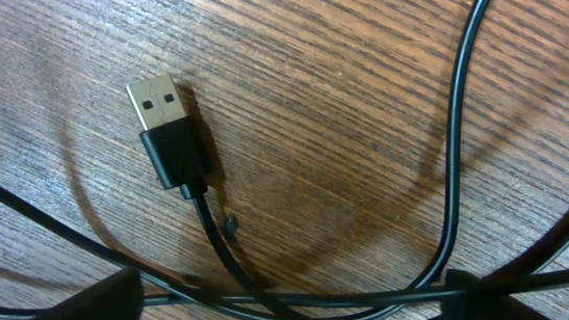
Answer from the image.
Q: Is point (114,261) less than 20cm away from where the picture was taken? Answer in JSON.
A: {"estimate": true}
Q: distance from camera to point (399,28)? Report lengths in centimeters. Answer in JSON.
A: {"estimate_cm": 8.8}
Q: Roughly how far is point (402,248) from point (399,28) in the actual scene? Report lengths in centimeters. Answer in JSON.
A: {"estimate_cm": 6.3}
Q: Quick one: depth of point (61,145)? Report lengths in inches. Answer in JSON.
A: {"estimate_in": 4.3}
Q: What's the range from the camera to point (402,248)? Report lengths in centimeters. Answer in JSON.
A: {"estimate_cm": 9.9}
